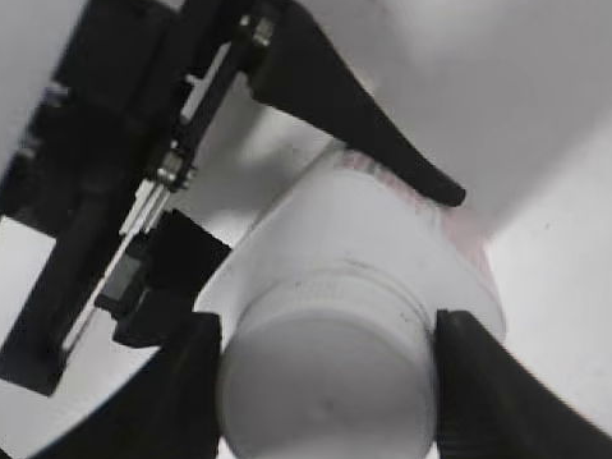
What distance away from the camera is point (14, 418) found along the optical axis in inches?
11.18

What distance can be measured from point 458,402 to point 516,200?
122mm

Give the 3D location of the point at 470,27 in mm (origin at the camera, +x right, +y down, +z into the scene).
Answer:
(52, -63, 194)

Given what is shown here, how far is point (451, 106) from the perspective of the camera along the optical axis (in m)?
0.202

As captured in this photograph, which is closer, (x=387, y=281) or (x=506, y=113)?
(x=387, y=281)

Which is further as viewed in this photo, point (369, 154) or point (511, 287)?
point (511, 287)

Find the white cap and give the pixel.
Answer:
(323, 405)

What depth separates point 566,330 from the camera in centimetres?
21.4

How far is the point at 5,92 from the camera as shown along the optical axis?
75mm

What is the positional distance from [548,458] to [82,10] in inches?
2.95

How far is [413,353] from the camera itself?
0.096 metres

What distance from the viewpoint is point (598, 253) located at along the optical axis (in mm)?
204

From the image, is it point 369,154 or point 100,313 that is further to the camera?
point 100,313

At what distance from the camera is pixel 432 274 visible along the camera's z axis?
0.119 m

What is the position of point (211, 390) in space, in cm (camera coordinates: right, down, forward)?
(-1.6, 2.7, 10.7)

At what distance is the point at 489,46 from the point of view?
19.5 cm

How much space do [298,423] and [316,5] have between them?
0.146m

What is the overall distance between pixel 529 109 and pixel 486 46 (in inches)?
0.95
